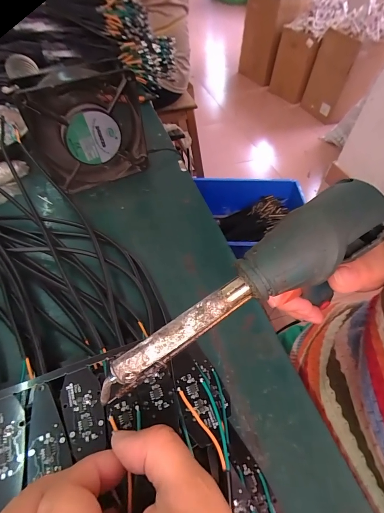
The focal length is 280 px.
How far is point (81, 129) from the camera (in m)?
0.295
